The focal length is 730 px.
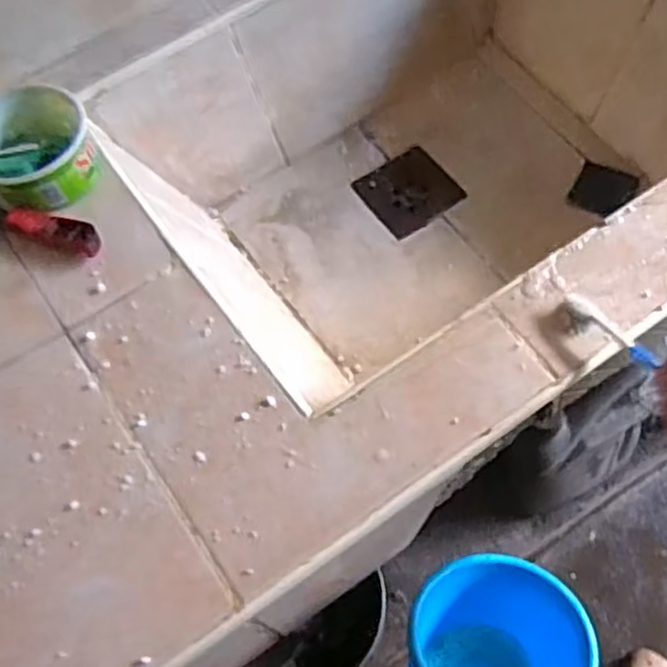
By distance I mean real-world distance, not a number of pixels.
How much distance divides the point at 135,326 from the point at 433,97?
559 mm

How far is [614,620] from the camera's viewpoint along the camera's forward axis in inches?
50.51

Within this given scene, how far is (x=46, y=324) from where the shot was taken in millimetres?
713

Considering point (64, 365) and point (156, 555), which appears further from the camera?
point (64, 365)

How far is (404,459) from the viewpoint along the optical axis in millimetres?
567

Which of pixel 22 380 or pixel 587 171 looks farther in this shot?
pixel 587 171

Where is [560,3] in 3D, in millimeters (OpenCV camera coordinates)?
(315, -438, 1033)

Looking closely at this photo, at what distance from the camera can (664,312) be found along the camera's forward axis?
0.593m

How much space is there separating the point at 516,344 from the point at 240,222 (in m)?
0.483

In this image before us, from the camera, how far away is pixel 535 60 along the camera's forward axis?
3.501 feet

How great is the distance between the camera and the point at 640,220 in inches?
25.47

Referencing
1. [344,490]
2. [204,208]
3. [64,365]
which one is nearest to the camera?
[344,490]

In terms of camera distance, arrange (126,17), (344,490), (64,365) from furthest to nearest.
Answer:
(126,17) > (64,365) > (344,490)

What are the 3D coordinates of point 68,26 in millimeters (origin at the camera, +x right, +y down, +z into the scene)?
(-258, -303, 870)

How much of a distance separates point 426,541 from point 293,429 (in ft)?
2.397

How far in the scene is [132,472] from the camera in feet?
1.998

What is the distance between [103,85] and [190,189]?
14.6cm

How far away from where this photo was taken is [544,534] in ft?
4.156

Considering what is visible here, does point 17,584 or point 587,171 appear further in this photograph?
point 587,171

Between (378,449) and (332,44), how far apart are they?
60.0cm

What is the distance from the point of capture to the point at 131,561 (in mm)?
574

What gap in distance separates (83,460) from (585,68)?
856mm

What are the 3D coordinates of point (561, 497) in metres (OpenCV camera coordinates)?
(0.425, 0.305, 1.281)
